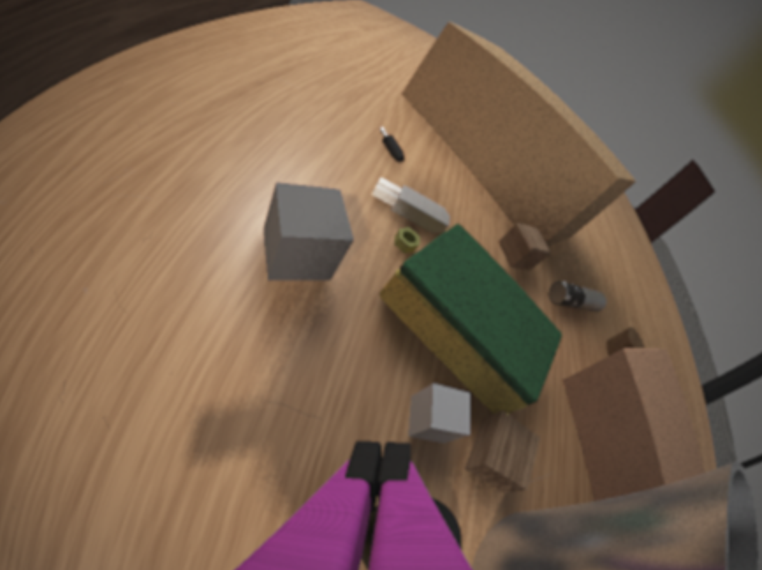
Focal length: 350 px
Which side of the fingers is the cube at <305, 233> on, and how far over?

Roughly 3.2 cm left for the cube at <305, 233>.

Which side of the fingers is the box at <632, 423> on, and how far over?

Roughly 13.5 cm right for the box at <632, 423>.

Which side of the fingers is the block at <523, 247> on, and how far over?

Roughly 8.7 cm right for the block at <523, 247>.

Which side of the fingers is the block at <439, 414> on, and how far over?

Roughly 2.0 cm right for the block at <439, 414>.

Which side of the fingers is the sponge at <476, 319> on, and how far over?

Roughly 3.8 cm right for the sponge at <476, 319>.

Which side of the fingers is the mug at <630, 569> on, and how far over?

Roughly 7.3 cm right for the mug at <630, 569>.

